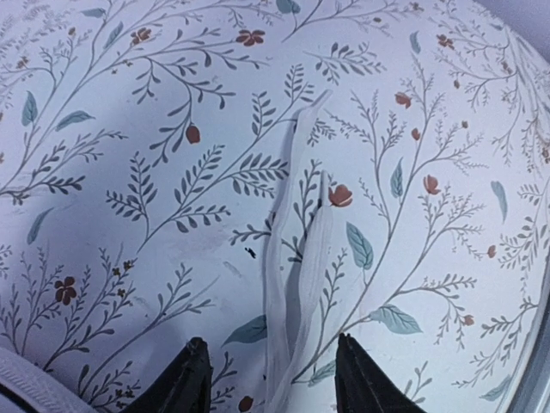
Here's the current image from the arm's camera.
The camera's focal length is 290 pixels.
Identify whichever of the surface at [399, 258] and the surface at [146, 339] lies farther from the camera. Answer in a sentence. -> My answer is the surface at [399, 258].
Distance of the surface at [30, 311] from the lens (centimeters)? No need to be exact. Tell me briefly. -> About 11 centimeters from the camera.
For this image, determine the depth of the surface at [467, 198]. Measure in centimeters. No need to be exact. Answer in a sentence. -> That's 15 centimeters.
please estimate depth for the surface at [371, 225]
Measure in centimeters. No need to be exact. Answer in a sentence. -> The surface at [371, 225] sits about 14 centimeters away.
